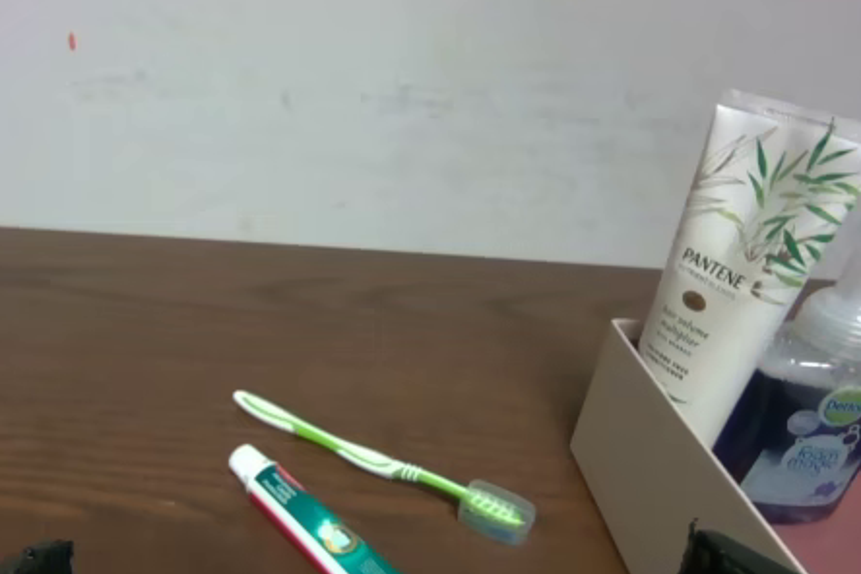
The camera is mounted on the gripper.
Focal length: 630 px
> Turning the image 90 degrees clockwise, in which half would the bottle at [832, 384] land, top or bottom?
bottom
> Does dragging the tube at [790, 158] leftward take it away from the middle of the image?
no
> Which vertical edge of the frame is the closest one to the tube, left or right?
right
